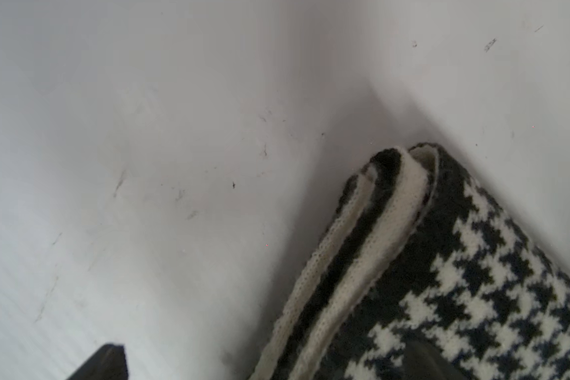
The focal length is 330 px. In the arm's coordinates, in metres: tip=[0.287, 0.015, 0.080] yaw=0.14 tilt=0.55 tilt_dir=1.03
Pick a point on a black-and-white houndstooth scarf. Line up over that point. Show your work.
Black-and-white houndstooth scarf: at (426, 265)
Where the gripper would land: (215, 273)
Gap right in the picture ≈ 0.081 m
Gap up in the picture ≈ 0.009 m
Picture right, in the arm's axes = (cos(yaw), sin(yaw)) = (cos(0.14), sin(0.14)) = (0.990, 0.140)
Picture up, in the arm's axes = (-sin(yaw), cos(yaw)) = (-0.140, 0.990)
Move = gap right × picture right + gap up × picture up = 0.081 × (0.990, 0.140) + 0.009 × (-0.140, 0.990) = (0.079, 0.020) m
Target = tip + move = (0.287, 0.015) + (0.079, 0.020) = (0.366, 0.035) m
Length of the move = √(0.079² + 0.020²) = 0.081 m
Lined up before moving (within 0.02 m)? 0.081 ≥ 0.02, so no
